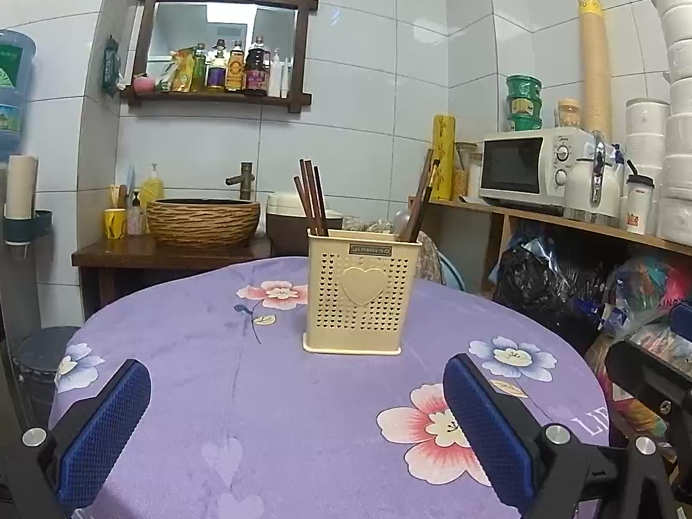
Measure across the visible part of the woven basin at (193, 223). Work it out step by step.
True span ≈ 14.3 cm
Edge pixels: (203, 199), (203, 247)
Span in the image = 247 − 199 = 48 px
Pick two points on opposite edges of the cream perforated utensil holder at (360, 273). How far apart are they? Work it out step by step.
True span ≈ 13.0 cm
Edge pixels: (308, 290), (409, 296)
Span in the image = √((409 − 308)² + (296 − 290)²) = 101 px
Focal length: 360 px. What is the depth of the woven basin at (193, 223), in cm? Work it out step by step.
Distance from the camera = focal length × true span ÷ span in the image = 360 × 14.3 ÷ 48 = 107.2 cm
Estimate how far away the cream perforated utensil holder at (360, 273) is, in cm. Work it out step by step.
Distance from the camera = focal length × true span ÷ span in the image = 360 × 13.0 ÷ 101 = 46.3 cm
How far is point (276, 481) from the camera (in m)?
0.239
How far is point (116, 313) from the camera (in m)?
0.524
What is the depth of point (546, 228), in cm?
89.6
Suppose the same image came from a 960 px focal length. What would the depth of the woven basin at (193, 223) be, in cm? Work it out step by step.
Distance from the camera = focal length × true span ÷ span in the image = 960 × 14.3 ÷ 48 = 286.0 cm
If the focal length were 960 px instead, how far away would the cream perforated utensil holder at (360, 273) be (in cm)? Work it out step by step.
Distance from the camera = focal length × true span ÷ span in the image = 960 × 13.0 ÷ 101 = 123.6 cm
